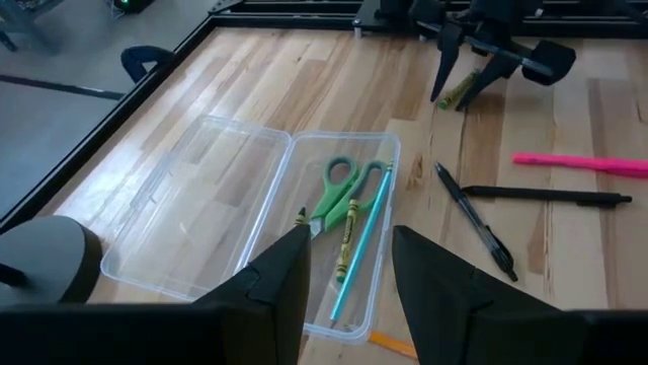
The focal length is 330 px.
[request] What's the extra depth of pixel column 68, row 65 beyond pixel column 585, row 292?
[reply] 234.9 centimetres
[request] From this vantage point, how far off is pixel column 608, row 228?
[reply] 29.0 centimetres
[request] is pixel column 342, row 22 more distant from the lens than pixel column 395, row 179
Return a boolean.
[reply] true
[request] Which is farther out, pixel column 157, row 19 or pixel column 602, row 136?
[reply] pixel column 157, row 19
[request] Could you tell me how far apart pixel column 395, row 179 and pixel column 585, row 292 really are?
[reply] 18.9 centimetres
